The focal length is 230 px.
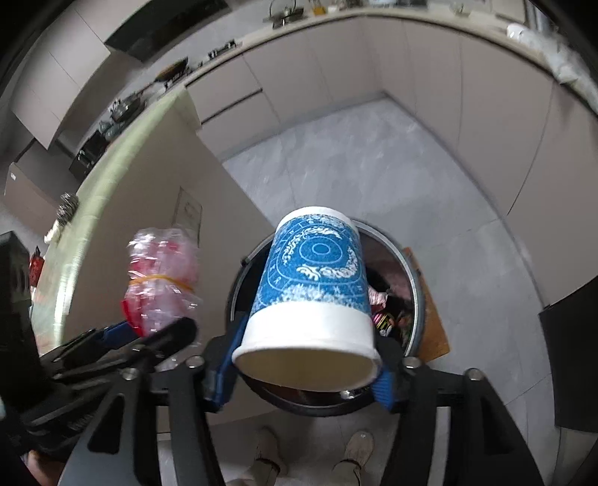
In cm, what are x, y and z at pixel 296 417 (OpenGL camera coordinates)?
(-1.5, -65.6, -78.4)

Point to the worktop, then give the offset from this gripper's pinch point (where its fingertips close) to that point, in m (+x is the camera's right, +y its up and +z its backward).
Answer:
(112, 180), offset (-0.268, 0.147, -0.102)

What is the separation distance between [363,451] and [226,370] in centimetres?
93.7

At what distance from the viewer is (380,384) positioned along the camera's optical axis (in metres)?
0.071

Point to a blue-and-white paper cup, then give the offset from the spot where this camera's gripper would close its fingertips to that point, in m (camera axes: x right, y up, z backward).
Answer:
[318,292], offset (0.005, 0.024, 0.046)

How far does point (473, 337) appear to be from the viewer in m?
0.667

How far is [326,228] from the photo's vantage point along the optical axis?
4.22 inches

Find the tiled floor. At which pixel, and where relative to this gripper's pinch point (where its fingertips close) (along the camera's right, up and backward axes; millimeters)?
(374, 168), offset (413, 539, -1051)

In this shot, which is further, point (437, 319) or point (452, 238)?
point (452, 238)

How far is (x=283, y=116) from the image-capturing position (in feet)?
5.046

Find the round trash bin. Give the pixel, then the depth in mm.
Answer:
(419, 299), 218 mm

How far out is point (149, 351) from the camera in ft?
0.299

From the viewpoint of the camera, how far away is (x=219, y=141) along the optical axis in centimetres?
163.0

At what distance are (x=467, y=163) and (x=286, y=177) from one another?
108.5 cm

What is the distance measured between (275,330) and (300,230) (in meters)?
0.052

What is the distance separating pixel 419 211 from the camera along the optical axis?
97.9 centimetres

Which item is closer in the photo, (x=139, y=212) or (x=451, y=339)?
(x=139, y=212)

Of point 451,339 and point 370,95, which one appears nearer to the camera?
point 451,339

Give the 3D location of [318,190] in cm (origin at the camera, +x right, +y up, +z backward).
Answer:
(9.9, 38.1, -125.7)

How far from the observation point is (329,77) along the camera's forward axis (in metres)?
1.281

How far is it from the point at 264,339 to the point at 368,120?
68.22 inches
